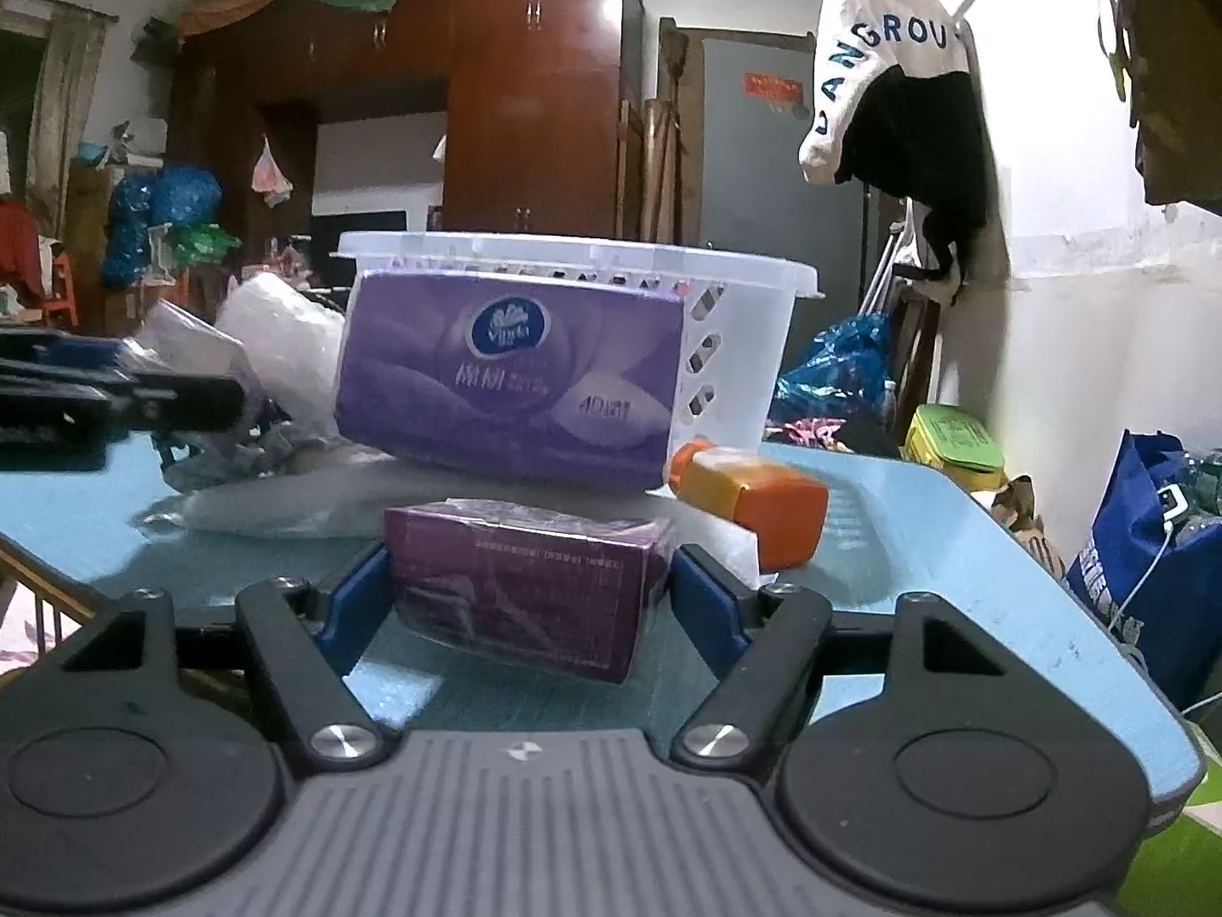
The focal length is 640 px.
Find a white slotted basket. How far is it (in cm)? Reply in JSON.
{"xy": [737, 298], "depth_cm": 29.1}
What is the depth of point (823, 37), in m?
1.16
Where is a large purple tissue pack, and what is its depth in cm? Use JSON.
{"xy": [500, 375], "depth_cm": 21.0}
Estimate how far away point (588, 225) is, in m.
2.52
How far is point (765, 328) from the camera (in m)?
0.30
